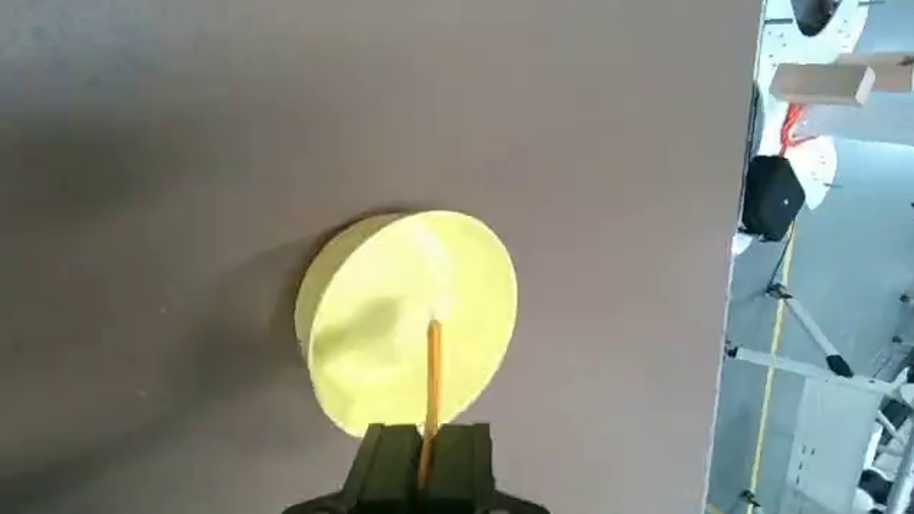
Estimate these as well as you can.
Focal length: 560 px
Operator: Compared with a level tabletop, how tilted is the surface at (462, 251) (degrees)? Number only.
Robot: 66
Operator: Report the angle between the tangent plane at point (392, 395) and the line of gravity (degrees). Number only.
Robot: 26
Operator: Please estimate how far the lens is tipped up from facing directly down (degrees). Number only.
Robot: 41
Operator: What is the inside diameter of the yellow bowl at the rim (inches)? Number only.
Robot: 4.3
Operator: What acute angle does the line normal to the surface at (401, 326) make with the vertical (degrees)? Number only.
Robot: 5
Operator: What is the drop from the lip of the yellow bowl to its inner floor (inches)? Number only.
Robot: 1.5
